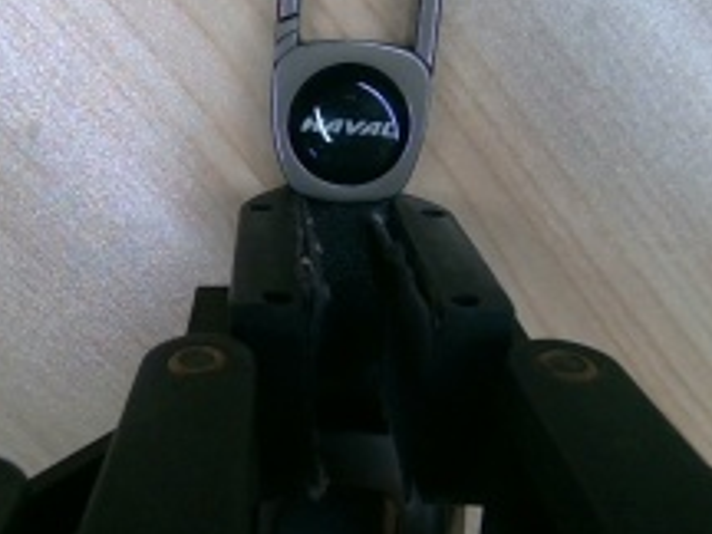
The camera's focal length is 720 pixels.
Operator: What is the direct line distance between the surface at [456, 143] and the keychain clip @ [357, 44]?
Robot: around 32 mm
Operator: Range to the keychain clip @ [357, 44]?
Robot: around 77 mm
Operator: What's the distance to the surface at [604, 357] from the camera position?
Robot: around 76 mm
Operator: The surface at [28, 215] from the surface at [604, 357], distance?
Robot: around 80 mm
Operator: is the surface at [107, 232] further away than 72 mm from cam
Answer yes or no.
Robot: yes
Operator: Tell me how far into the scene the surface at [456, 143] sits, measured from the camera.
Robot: around 105 mm
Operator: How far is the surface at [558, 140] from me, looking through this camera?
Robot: around 106 mm
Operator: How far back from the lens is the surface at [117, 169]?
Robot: around 101 mm
